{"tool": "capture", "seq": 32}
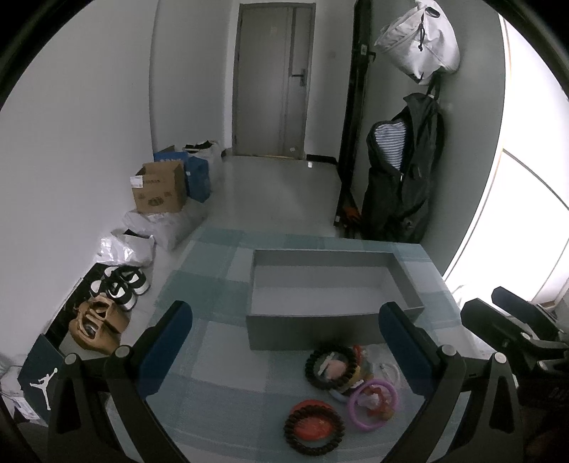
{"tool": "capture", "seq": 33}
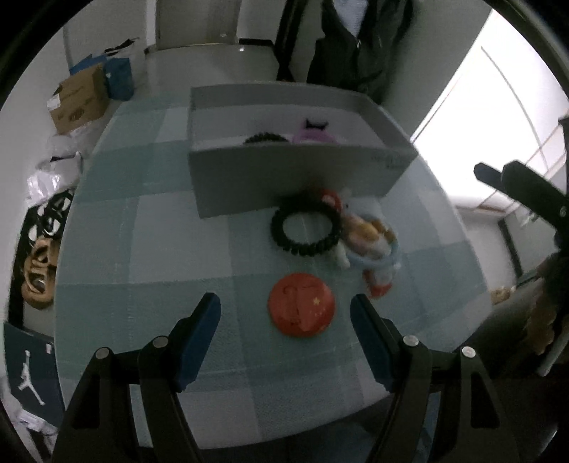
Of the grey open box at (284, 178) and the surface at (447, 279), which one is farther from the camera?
the surface at (447, 279)
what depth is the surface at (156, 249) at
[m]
0.135 m
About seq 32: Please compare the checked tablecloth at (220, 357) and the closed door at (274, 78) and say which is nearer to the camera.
the checked tablecloth
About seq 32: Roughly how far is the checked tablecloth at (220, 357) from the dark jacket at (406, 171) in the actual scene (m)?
0.543 m
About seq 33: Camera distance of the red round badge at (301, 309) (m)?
0.131 m
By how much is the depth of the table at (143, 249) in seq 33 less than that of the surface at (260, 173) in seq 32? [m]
1.803 m
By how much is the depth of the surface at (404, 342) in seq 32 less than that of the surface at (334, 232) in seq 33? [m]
0.072 m
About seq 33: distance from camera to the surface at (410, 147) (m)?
0.160 m
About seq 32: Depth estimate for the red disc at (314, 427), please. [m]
0.137 m
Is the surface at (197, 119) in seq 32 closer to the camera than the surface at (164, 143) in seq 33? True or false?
false
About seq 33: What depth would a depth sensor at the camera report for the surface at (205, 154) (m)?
0.104 m
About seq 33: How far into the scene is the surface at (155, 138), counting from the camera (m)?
0.181 m
